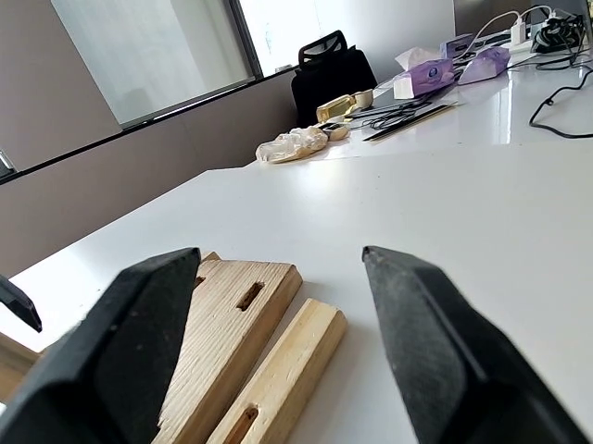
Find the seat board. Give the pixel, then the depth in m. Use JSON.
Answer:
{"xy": [232, 314], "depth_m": 0.247}

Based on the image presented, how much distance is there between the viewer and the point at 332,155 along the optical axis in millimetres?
637

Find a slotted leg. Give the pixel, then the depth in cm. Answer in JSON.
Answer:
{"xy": [277, 378], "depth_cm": 18.2}

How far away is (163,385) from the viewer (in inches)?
3.02

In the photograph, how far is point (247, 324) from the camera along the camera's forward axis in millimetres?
229

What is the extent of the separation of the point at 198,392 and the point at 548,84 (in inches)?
30.79

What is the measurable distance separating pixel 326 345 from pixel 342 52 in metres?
1.922

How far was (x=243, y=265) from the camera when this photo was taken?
312 mm

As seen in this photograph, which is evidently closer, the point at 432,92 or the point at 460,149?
the point at 460,149

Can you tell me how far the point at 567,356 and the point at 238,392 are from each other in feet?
0.678

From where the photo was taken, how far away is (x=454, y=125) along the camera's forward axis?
53.4 cm

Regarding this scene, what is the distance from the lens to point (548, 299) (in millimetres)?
192

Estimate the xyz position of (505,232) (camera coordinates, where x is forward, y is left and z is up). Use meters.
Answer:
(0.257, -0.197, 0.005)

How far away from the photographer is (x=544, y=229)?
0.244 meters

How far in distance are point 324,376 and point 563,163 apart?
0.356 m

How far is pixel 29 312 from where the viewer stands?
22.5 centimetres

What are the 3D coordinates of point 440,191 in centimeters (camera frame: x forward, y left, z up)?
(35.1, -18.9, 5.7)

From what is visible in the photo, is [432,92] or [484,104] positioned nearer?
[484,104]

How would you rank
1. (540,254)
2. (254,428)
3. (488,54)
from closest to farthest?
1. (254,428)
2. (540,254)
3. (488,54)
